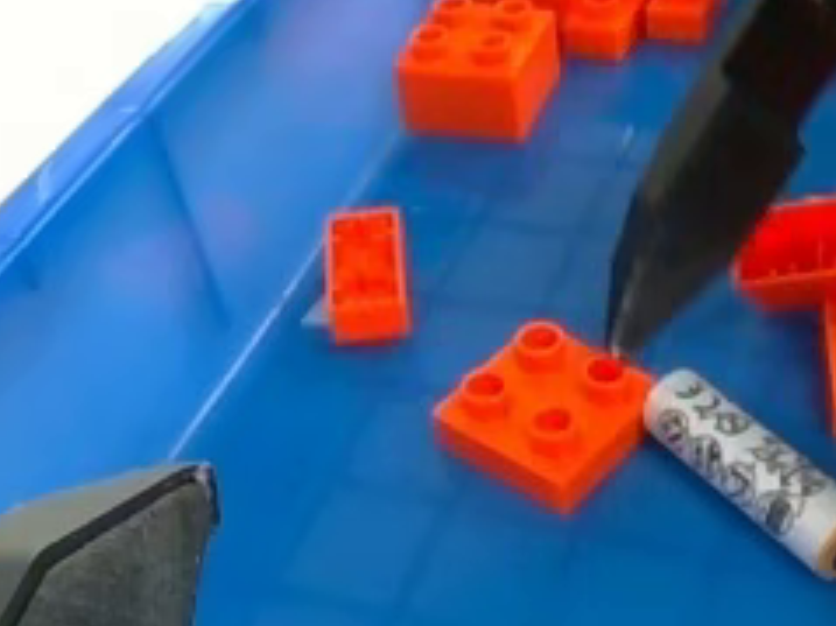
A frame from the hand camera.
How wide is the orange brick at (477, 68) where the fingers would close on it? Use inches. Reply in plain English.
A grasp on the orange brick at (477, 68) requires a jaw opening of about 1.5 inches.
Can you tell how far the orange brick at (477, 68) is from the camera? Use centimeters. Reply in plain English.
The depth of the orange brick at (477, 68) is 31.5 centimeters.
